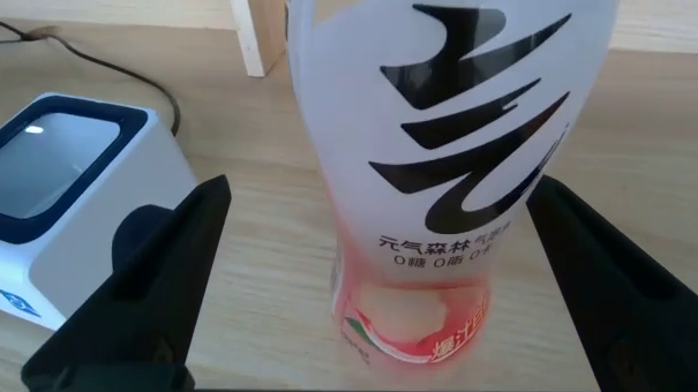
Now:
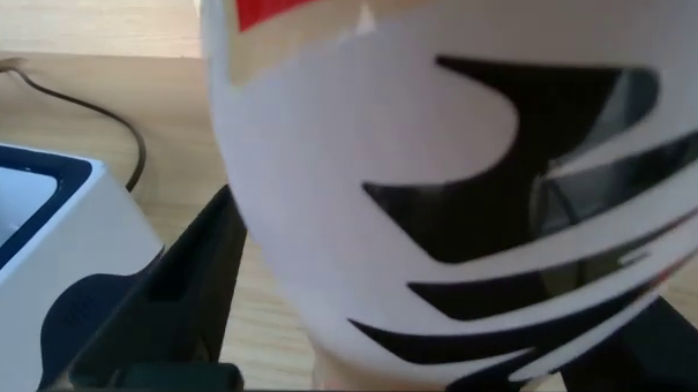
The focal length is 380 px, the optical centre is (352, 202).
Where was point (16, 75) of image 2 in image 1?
[56, 42]
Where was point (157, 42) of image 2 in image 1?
[183, 12]
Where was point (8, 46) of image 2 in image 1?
[45, 15]
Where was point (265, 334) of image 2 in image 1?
[287, 256]
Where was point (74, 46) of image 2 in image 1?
[105, 16]
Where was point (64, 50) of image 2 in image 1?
[96, 19]
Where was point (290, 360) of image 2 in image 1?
[307, 274]
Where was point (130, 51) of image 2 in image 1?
[158, 21]
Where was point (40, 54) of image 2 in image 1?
[74, 23]
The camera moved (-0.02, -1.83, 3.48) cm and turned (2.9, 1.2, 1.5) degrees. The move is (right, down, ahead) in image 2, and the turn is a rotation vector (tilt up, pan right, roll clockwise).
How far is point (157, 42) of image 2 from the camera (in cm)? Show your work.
Same point in image 1: (183, 12)
Lens distortion: small
With the camera's turn undone = (183, 12) rotated by (-2.9, -1.2, -1.5) degrees = (173, 38)
Shift in x = 173 - 157 = 16 px
Pixels from centre = 173 - 352 = -179 px
Depth = (focal length * move right - pixels from centre * move ahead) / shift = (380 * (-0.02) - (-179) * 3.48) / 16 = (-7.6 - (-622.92)) / 16 = 615.32 / 16 = 38.5 cm
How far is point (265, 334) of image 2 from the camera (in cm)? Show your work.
Same point in image 1: (287, 256)
Lens distortion: small
With the camera's turn undone = (287, 256) rotated by (-2.9, -1.2, -1.5) degrees = (280, 278)
Shift in y = 278 - 334 = -56 px
Pixels from centre = 278 - 202 = 76 px
Depth = (focal length * move down - pixels from centre * move ahead) / shift = (380 * (-1.83) - 76 * 3.48) / (-56) = (-695.4 - 264.48) / (-56) = -959.88 / (-56) = 17.1 cm
